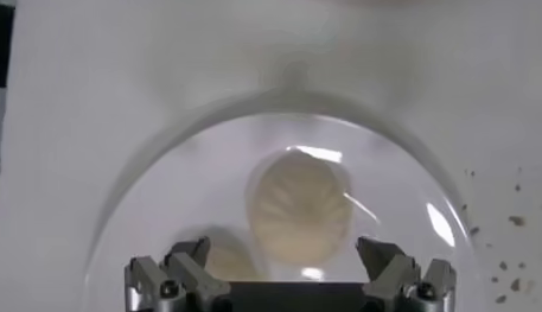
the spot at pixel [81, 166] depth from viewpoint:
0.312 m
distance camera to the spot at pixel [18, 48]:
0.314 m
the spot at pixel [450, 108] distance to camera:
0.343 m
the spot at pixel [81, 166] to the spot at pixel [208, 153] straight line:
0.106 m
